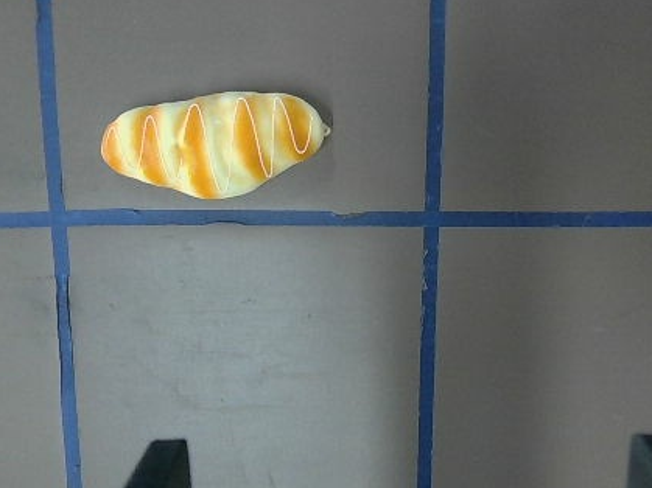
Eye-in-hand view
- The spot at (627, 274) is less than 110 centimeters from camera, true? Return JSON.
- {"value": true}
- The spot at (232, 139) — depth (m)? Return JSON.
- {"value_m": 0.429}
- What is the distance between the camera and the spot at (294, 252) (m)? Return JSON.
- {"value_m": 0.475}
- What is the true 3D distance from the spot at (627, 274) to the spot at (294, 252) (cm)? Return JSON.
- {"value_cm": 21.8}
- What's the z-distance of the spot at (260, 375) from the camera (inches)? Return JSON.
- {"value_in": 19.2}
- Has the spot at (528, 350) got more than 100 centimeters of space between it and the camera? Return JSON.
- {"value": false}
